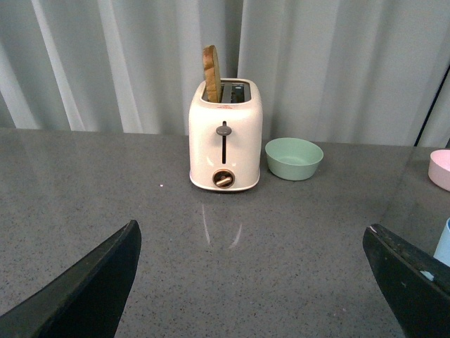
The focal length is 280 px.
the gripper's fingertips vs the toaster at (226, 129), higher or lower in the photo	Lower
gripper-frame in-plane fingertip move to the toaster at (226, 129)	Left by 0.006 metres, down by 0.092 metres
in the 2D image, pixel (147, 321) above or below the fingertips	Below
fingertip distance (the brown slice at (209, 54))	0.447 metres
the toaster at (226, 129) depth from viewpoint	0.438 metres
